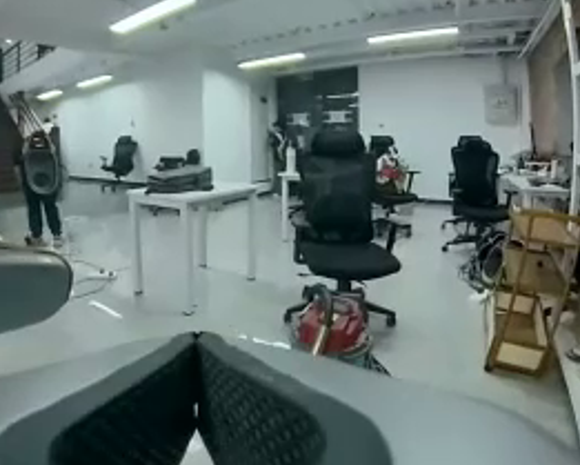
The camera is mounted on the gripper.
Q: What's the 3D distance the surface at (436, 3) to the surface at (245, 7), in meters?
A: Estimated: 2.558 m.
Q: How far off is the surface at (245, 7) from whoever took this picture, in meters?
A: I'd estimate 3.732 m.
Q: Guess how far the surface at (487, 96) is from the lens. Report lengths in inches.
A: It's roughly 197.4 in from the lens.
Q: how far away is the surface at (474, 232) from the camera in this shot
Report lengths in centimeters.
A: Somewhere near 408.2 cm.
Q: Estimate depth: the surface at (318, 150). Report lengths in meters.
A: 2.172 m.
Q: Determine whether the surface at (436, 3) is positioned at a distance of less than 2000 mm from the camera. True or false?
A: False
